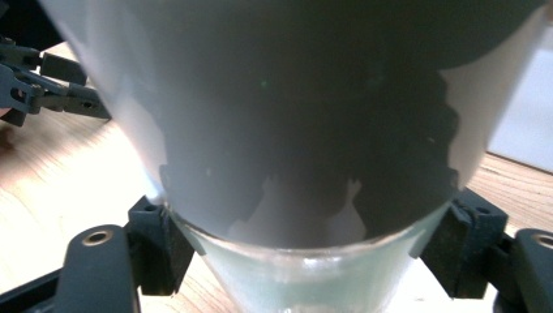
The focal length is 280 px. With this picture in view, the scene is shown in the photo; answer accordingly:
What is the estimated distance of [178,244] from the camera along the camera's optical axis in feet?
0.249

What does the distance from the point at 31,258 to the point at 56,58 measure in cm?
21.7

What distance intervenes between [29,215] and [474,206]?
254mm

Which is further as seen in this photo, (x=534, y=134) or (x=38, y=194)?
(x=38, y=194)

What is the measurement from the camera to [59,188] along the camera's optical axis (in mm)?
209

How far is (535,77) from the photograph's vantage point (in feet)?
0.456

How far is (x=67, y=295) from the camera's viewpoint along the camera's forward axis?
4.9cm

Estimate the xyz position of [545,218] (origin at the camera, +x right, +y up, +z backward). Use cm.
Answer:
(14.2, -3.3, -14.8)

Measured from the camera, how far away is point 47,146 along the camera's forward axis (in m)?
0.246

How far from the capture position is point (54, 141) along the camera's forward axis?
0.250 m

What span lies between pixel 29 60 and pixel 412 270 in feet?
1.192

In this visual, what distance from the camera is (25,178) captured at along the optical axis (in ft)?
0.726

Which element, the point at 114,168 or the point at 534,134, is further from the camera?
the point at 114,168

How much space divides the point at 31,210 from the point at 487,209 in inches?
10.17

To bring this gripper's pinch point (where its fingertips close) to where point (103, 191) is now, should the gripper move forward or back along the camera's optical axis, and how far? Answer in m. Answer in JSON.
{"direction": "forward", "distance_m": 0.089}

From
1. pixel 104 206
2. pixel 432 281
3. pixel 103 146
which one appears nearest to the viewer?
pixel 432 281

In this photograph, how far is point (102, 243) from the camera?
6.2 centimetres

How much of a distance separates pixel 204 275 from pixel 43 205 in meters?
0.138

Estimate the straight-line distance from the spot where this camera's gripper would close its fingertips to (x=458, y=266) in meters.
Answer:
0.060

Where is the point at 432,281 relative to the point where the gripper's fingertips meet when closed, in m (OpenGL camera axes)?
(0.066, -0.053, -0.022)

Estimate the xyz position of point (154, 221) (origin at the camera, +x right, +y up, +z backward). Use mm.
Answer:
(-30, -16, -69)

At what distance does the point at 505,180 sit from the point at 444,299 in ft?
0.286

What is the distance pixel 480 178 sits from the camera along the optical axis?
17.0 cm

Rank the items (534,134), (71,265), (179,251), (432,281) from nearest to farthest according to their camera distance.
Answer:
(71,265)
(179,251)
(432,281)
(534,134)

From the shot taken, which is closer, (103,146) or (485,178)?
(485,178)

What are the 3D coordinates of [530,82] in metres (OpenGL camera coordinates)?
(0.128, 0.037, -0.142)

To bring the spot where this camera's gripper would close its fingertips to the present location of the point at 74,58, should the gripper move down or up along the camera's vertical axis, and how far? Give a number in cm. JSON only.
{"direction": "up", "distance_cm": 13.8}
